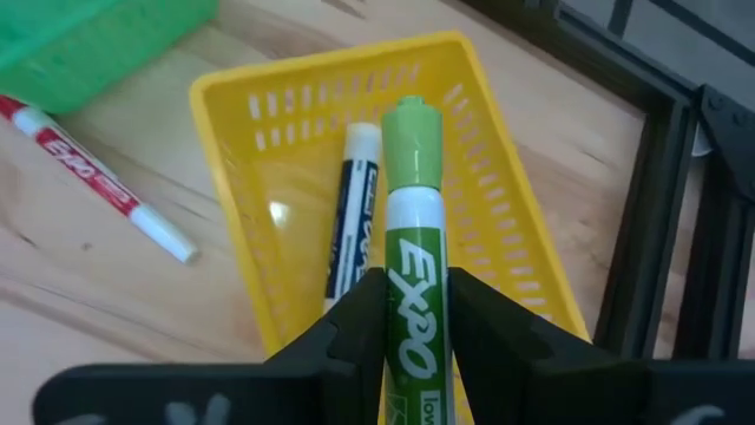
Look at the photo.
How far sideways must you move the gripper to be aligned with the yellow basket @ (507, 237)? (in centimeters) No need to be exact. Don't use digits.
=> Right by five centimetres
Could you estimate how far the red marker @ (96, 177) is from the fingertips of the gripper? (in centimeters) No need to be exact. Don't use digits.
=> Fourteen centimetres
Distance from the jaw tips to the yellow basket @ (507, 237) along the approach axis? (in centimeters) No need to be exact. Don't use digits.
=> Six centimetres
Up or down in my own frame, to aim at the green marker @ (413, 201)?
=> Up
